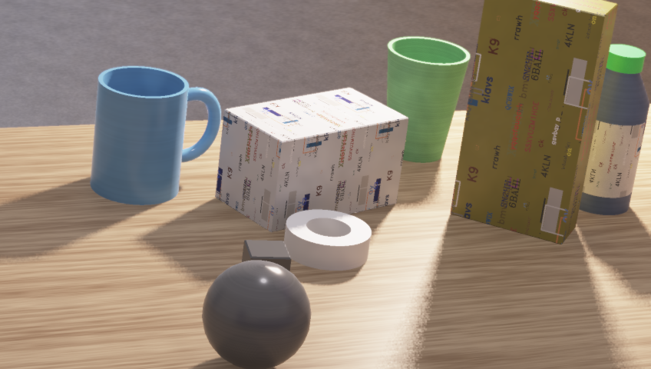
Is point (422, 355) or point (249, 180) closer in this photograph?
point (422, 355)

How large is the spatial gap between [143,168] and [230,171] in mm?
65

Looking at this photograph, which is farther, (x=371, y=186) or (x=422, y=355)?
(x=371, y=186)

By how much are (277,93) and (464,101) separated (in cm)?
37.1

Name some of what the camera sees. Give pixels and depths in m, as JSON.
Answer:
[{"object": "ball", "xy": [256, 314], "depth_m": 1.071}, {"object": "bottle", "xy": [616, 134], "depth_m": 1.379}]

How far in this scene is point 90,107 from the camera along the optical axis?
323.5 centimetres

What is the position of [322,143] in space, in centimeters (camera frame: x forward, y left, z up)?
(129.8, 0.2, 3.0)

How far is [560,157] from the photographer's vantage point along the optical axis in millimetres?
1320

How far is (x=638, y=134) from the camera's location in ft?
4.55

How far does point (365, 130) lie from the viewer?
132.3 cm

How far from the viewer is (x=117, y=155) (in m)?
1.30

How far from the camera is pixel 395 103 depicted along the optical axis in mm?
1446

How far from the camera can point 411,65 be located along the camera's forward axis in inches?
55.96

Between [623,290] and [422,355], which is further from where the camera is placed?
[623,290]

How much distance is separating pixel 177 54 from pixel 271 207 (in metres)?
2.29

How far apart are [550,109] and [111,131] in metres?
0.32

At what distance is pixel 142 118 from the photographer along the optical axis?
1290mm

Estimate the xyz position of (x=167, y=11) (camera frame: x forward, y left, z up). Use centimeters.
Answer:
(380.3, 33.2, 36.5)
